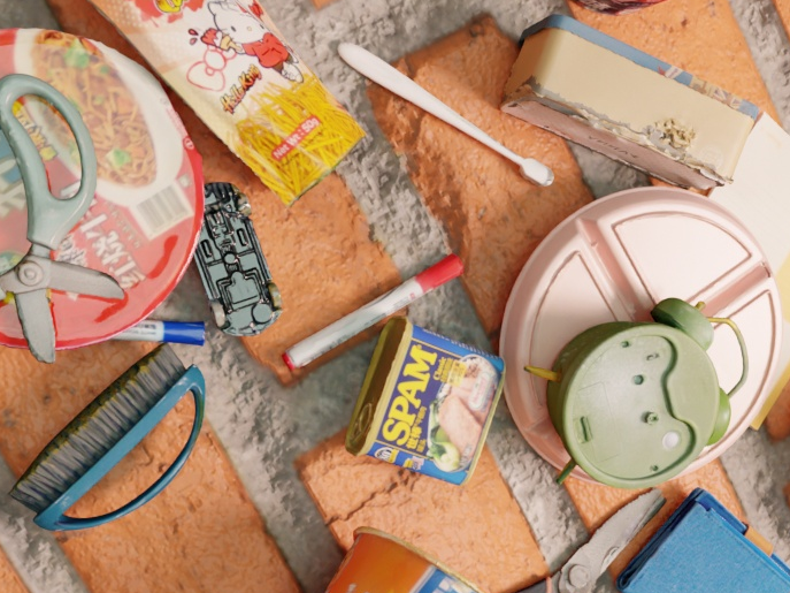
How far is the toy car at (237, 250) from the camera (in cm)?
71.3
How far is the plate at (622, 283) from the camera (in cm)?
78.0
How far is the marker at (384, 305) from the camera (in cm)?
74.9
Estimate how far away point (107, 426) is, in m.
0.662
